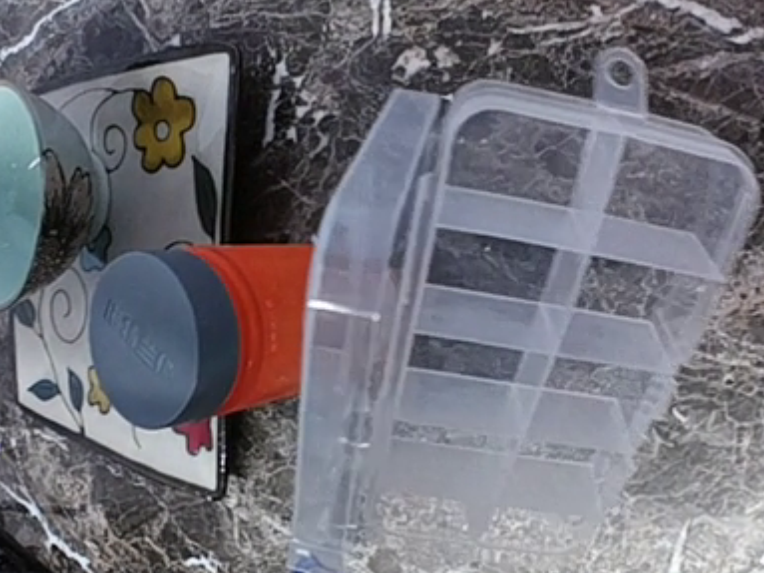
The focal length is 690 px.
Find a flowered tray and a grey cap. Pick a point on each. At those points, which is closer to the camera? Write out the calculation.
Flowered tray: pixel (154, 120), depth ≈ 32.8 cm
Grey cap: pixel (164, 320), depth ≈ 18.2 cm
Comparison: 18.2 < 32.8
Closer: grey cap
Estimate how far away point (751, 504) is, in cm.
17.8
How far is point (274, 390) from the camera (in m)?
0.208
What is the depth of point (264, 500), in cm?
31.6
